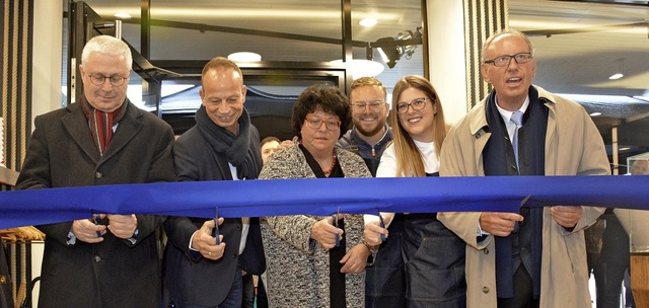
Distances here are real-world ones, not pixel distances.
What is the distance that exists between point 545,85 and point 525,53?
13.4ft

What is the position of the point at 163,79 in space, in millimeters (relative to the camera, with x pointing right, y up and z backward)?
(-1387, 643, -6230)

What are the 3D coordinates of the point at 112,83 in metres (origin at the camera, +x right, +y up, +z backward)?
(-0.77, 0.25, -2.60)

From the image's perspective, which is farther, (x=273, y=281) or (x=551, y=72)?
(x=551, y=72)

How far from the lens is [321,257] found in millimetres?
2834

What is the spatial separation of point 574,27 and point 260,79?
9.97 feet

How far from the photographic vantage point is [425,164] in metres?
3.08

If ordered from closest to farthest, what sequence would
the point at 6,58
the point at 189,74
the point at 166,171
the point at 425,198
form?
the point at 425,198 → the point at 166,171 → the point at 6,58 → the point at 189,74

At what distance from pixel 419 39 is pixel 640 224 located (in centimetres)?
365

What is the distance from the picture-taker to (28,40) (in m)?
5.31

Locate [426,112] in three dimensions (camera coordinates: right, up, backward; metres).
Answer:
(0.44, 0.18, -3.11)

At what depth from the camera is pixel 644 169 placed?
404cm

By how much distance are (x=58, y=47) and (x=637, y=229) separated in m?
4.51

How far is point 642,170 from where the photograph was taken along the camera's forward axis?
405 cm

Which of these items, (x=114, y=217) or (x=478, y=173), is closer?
(x=114, y=217)

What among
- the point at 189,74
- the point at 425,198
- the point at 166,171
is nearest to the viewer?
the point at 425,198

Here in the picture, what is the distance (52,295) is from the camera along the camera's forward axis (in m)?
2.42

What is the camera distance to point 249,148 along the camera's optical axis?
320 cm

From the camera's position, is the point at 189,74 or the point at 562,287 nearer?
the point at 562,287

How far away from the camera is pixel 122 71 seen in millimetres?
2629

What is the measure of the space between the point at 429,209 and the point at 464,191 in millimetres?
169

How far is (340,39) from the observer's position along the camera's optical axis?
6672 mm

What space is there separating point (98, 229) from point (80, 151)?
373 millimetres
